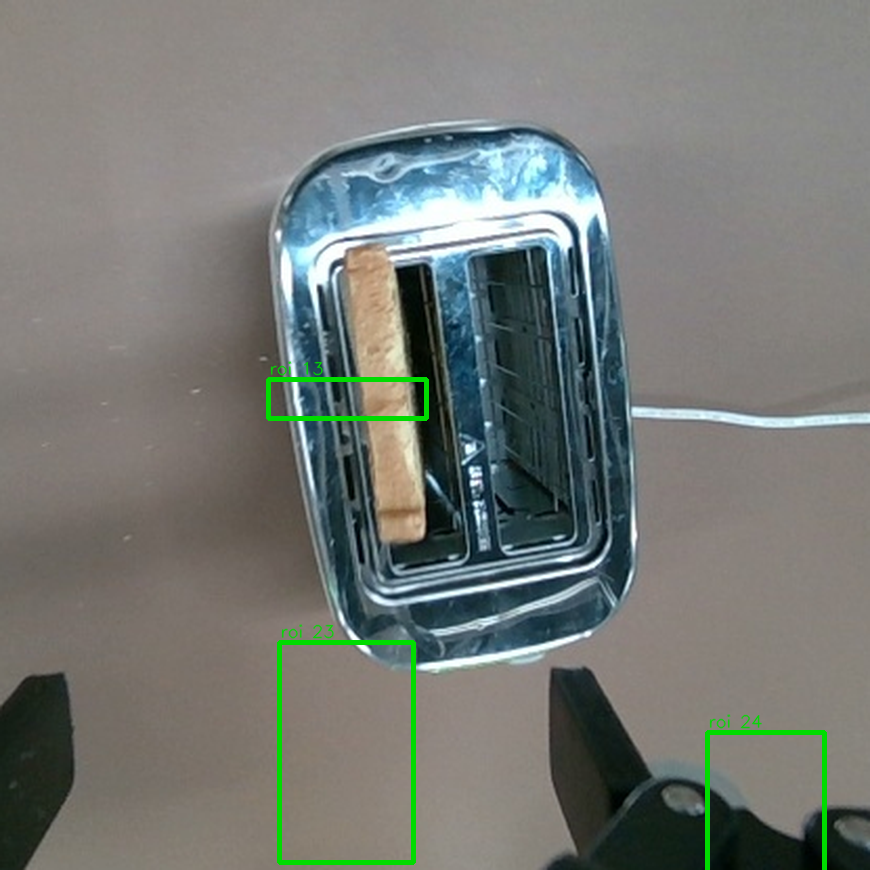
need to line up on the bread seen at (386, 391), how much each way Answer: The offset is 21 millimetres right and 37 millimetres up.
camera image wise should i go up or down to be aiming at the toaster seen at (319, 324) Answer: Should be up.
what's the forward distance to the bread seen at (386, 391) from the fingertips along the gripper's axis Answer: Still 188 millimetres.
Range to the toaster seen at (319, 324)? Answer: 352 millimetres.
